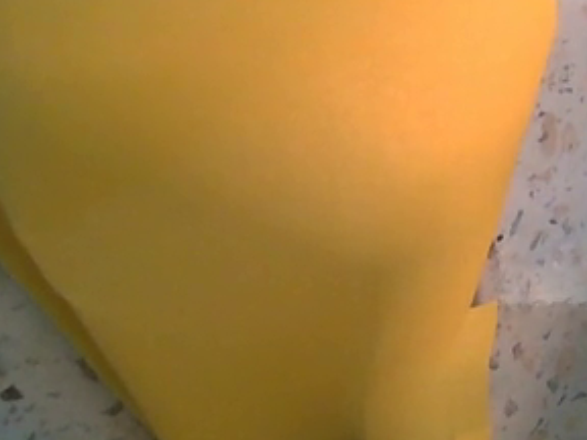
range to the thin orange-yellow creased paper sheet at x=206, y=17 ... 3 in
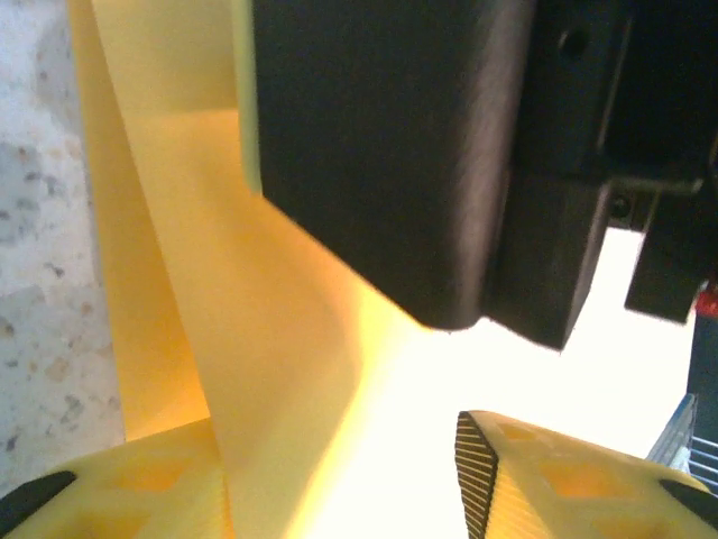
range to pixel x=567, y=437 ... 3 in
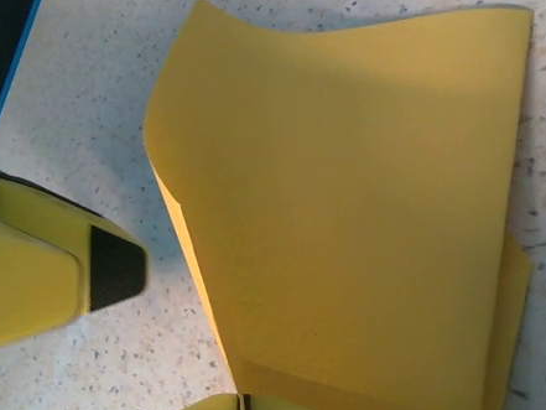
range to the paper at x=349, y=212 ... 5 in
